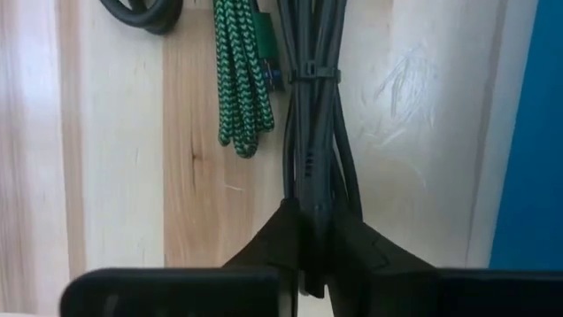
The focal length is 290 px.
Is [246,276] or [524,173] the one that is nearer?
[246,276]

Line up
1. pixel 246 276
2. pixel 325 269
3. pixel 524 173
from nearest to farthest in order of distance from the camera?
pixel 246 276 < pixel 325 269 < pixel 524 173

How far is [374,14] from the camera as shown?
4.33 inches

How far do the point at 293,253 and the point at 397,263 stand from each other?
22mm

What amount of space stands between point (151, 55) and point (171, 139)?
34 millimetres

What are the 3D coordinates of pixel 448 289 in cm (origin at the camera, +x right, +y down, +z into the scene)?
(2.1, 1.7, 3.6)

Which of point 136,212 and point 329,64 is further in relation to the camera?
point 136,212

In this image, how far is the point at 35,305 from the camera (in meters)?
0.131

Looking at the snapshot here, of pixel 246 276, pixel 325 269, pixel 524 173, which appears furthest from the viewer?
pixel 524 173

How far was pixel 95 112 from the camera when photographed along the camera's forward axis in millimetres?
118

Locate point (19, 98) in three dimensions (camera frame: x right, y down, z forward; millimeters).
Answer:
(-108, -25, 118)

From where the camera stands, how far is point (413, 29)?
110 millimetres

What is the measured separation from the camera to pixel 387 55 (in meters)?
0.112

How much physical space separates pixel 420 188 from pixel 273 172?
0.061m

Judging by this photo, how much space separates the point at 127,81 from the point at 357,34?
0.093m

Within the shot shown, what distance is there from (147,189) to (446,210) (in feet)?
0.415

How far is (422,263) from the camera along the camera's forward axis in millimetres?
62

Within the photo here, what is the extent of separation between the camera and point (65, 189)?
12.3 cm

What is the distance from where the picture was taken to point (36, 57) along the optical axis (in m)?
0.115

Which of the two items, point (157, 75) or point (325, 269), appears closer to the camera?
point (325, 269)

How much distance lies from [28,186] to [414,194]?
6.47 inches

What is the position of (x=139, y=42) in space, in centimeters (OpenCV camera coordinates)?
(-5.6, -4.6, 11.4)

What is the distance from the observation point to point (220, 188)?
12.1 cm
